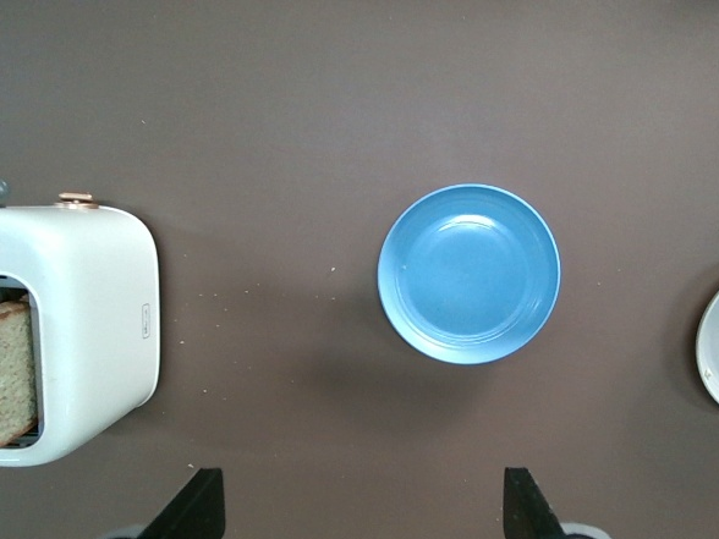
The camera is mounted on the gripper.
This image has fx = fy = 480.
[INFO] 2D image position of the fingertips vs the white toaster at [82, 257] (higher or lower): lower
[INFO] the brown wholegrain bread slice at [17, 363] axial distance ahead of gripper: 21.8 centimeters
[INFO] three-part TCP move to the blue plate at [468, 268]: right by 9.2 centimeters, then up by 6.3 centimeters, then forward by 37.7 centimeters
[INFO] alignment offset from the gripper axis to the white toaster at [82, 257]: left by 25.9 centimeters, then up by 7.6 centimeters
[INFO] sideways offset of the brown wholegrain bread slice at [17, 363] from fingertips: left by 29.8 centimeters
